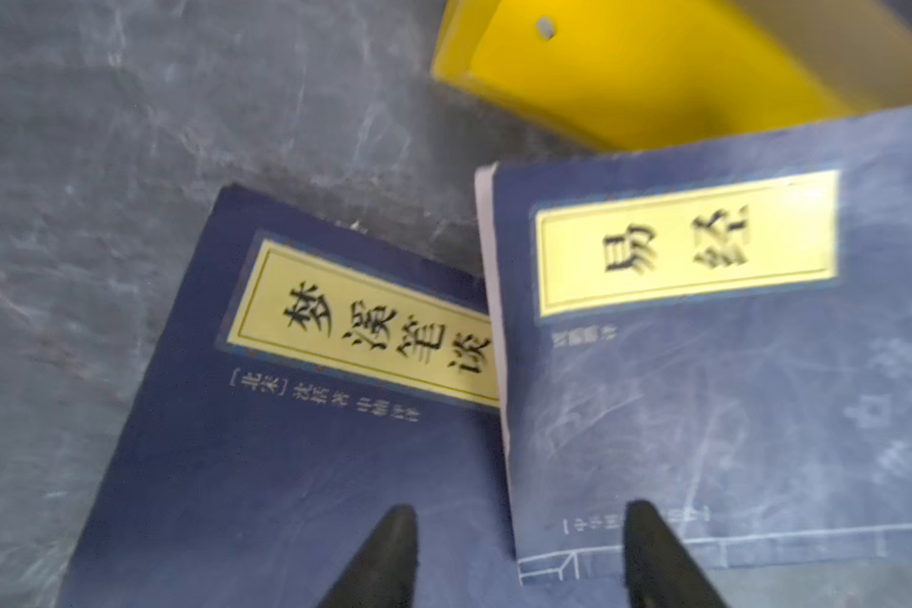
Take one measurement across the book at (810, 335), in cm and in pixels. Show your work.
Real size ≈ 12.9 cm
Edges: (787, 130), (835, 558)
Apparent size = √((835 - 787)² + (558 - 130)²) = 431 px
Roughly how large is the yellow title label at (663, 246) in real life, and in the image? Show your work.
Real size ≈ 8.7 cm
Edges: (537, 263), (836, 223)
Apparent size = √((836 - 537)² + (263 - 223)²) = 302 px
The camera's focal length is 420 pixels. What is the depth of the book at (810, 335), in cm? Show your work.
Distance from the camera = focal length × real size / apparent size = 420 × 12.9 / 431 = 12.6 cm
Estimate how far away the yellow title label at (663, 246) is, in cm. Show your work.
Distance from the camera = focal length × real size / apparent size = 420 × 8.7 / 302 = 12.1 cm
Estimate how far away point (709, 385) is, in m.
0.133
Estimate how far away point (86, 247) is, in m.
0.128
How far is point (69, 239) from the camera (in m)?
0.126
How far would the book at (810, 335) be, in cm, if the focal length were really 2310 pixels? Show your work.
Distance from the camera = focal length × real size / apparent size = 2310 × 12.9 / 431 = 69.1 cm
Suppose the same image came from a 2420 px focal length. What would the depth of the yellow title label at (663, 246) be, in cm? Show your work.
Distance from the camera = focal length × real size / apparent size = 2420 × 8.7 / 302 = 69.7 cm
